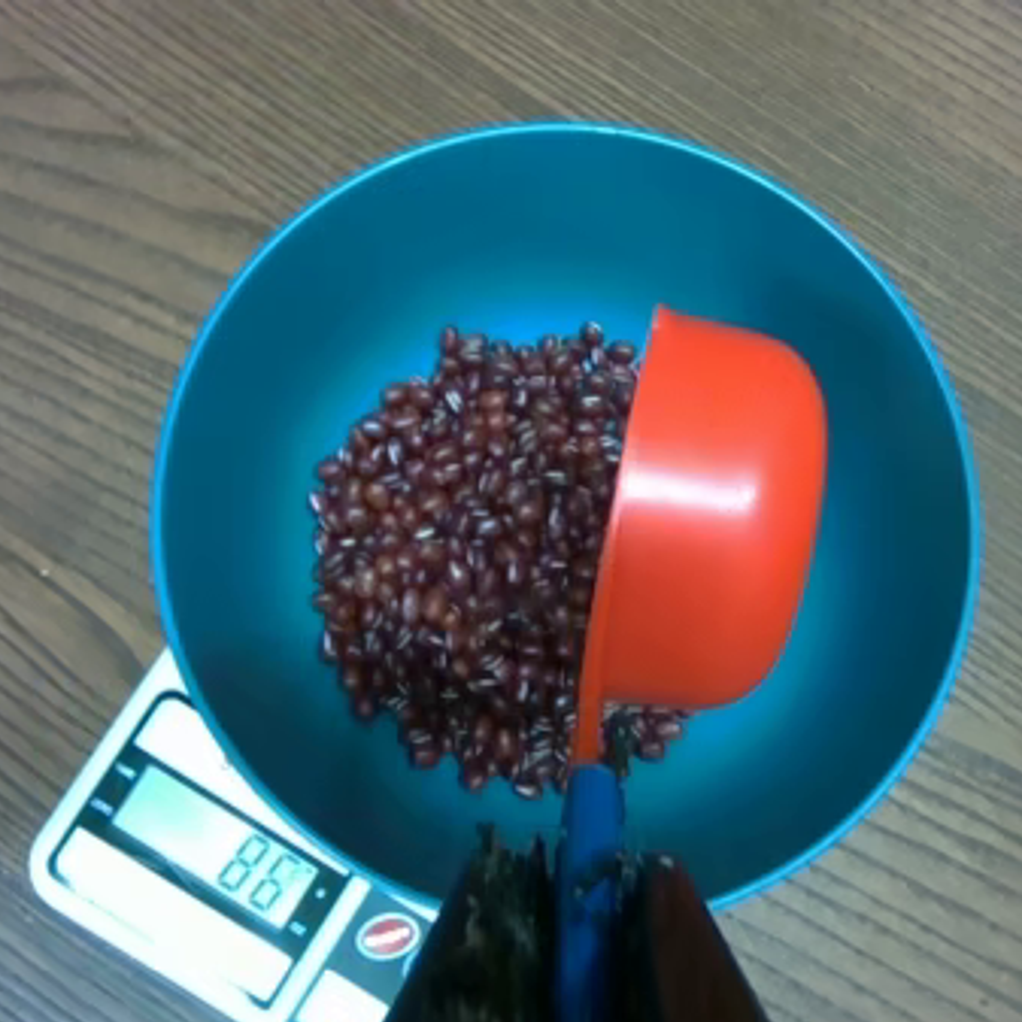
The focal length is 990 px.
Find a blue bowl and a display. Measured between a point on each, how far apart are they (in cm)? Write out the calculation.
Blue bowl: pixel (526, 228), depth ~ 23.9 cm
Display: pixel (168, 817), depth ~ 25.3 cm
Gap in the image plane ~ 17.4 cm
Depth gap = 25.3 - 23.9 = 1.4 cm
Straight-line distance = sqrt(gap in the image plane**2 + depth gap**2) = sqrt(17.4**2 + 1.4**2) = 17.5 cm
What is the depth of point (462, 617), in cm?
23.8
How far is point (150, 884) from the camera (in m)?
0.25
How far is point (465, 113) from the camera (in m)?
0.33
